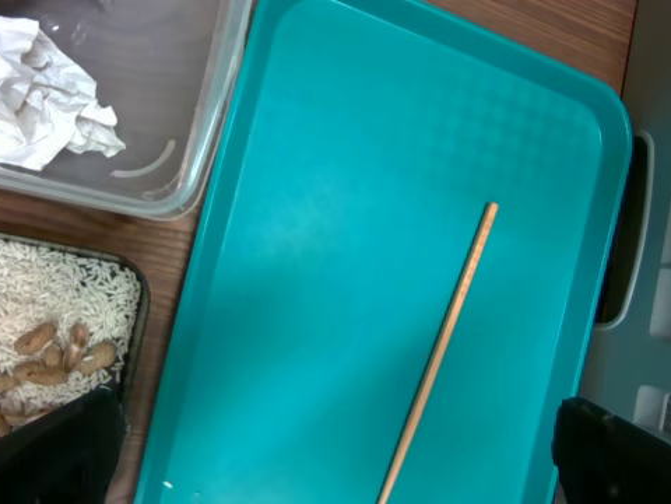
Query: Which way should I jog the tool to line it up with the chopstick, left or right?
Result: right
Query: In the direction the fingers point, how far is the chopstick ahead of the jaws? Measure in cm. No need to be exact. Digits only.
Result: 24
